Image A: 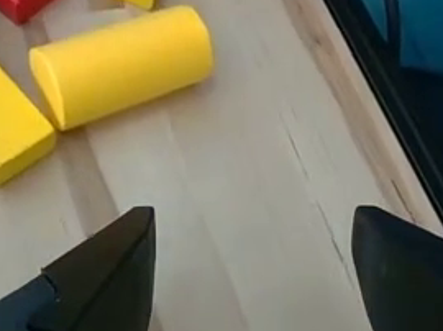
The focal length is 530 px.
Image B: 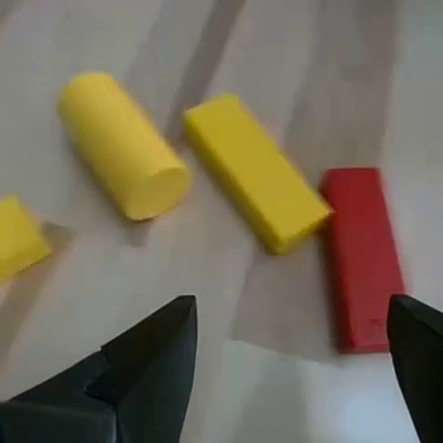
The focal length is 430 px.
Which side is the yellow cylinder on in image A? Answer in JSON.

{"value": "left"}

